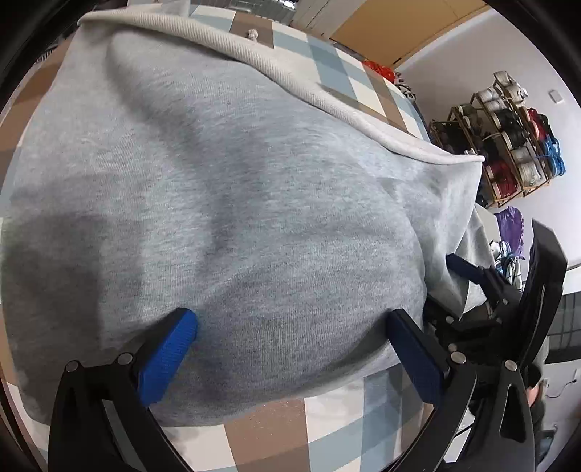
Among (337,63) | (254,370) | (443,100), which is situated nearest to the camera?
(254,370)

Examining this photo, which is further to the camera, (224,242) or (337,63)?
(337,63)

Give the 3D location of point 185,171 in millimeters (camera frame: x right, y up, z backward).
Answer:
(-51, 39, -96)

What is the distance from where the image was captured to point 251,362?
0.293ft

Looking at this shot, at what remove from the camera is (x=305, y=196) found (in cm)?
10.6

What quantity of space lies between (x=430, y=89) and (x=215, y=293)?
1970mm

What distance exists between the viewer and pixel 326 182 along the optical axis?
4.33 inches

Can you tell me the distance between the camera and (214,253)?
9.5cm

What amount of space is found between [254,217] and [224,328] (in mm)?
51

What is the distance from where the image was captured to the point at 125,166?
8.0 centimetres

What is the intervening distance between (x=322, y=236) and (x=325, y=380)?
0.071 meters

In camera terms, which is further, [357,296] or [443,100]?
[443,100]

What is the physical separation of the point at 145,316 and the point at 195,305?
0.079 ft

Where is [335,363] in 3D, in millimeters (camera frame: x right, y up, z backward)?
(21, -54, -97)

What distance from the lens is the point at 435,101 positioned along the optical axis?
1130mm

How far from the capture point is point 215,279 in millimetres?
93

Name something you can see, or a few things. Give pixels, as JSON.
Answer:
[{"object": "checked table", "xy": [327, 428]}]
